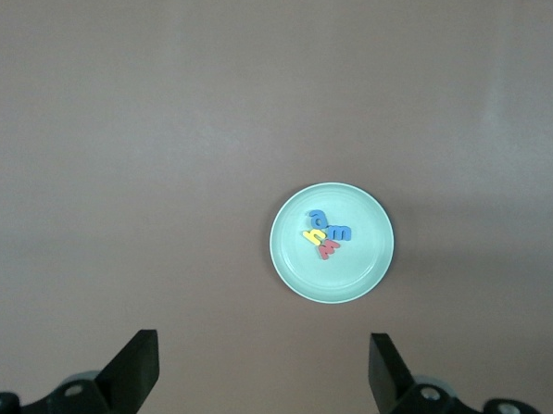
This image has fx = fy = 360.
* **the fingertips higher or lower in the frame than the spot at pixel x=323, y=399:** higher
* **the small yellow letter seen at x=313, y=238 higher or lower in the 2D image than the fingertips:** higher
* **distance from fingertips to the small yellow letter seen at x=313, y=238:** 0.441 m
